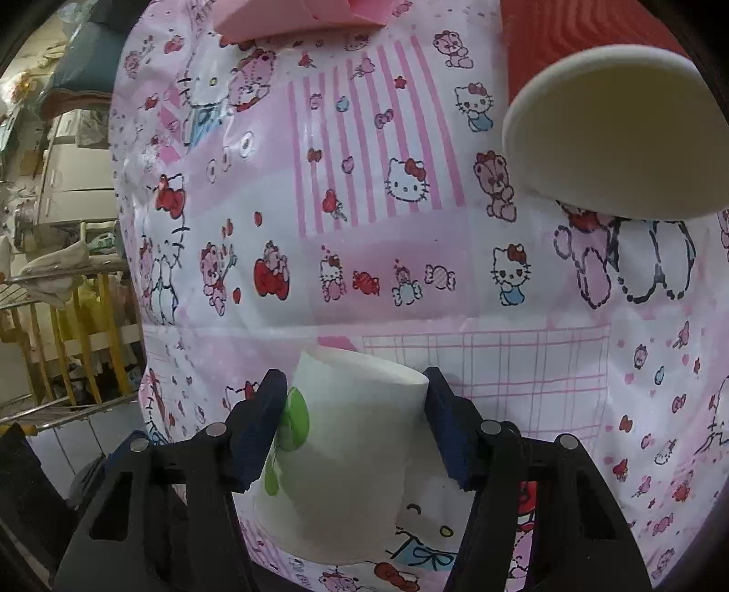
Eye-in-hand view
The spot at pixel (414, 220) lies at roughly 11.0 centimetres from the camera.
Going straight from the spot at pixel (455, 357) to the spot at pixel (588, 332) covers 6.0 centimetres.
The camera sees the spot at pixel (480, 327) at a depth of 10.5 centimetres.
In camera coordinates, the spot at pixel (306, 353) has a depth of 10.1 centimetres.
